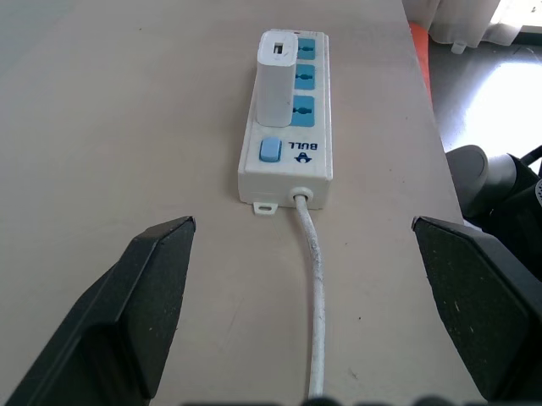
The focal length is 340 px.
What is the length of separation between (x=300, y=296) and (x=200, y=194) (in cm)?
9.6

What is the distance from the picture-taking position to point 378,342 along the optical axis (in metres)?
0.18

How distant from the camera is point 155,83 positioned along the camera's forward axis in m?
0.29

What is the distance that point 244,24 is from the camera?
0.35 meters

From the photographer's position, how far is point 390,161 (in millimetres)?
250

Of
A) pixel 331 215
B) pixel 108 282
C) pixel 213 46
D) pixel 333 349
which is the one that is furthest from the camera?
pixel 213 46

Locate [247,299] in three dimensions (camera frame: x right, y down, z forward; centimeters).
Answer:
(-1.3, 5.3, 18.7)

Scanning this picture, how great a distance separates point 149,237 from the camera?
0.254ft

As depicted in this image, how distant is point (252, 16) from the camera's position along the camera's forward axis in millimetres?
364

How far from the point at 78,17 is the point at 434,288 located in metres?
0.42

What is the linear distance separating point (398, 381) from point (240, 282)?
0.10m

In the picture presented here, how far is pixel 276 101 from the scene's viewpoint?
20.0 centimetres

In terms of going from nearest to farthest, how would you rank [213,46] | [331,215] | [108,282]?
[108,282] → [331,215] → [213,46]

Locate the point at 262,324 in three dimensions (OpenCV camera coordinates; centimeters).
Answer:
(-0.4, 6.5, 17.9)

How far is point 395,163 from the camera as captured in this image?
9.79 inches

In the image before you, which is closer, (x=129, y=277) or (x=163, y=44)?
(x=129, y=277)

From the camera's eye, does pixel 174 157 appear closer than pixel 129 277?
No

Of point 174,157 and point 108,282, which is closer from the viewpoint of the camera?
point 108,282

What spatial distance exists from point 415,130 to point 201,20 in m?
0.25

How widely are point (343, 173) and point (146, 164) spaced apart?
5.64 inches

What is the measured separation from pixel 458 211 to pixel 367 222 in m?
0.06

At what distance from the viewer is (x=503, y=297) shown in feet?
0.21

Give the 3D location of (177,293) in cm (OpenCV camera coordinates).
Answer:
(-2.5, 2.4, 8.8)
